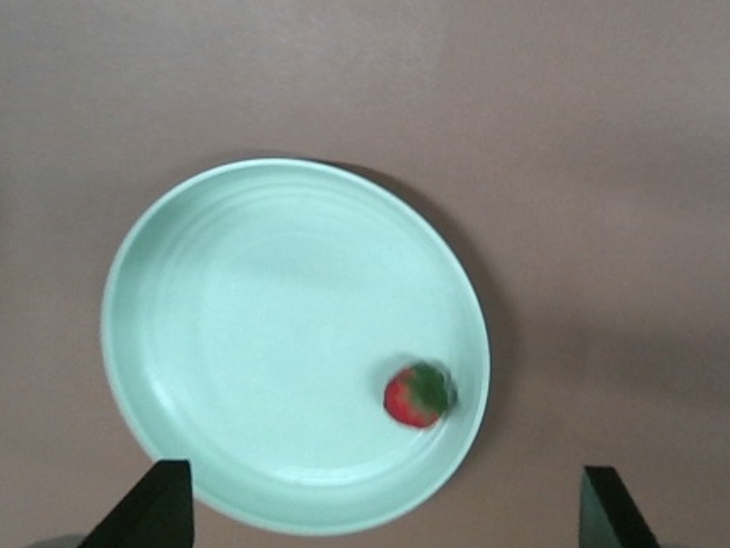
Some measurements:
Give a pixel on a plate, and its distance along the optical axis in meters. <245, 332>, 0.360 m
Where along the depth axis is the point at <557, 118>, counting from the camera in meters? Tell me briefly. 0.297 m.
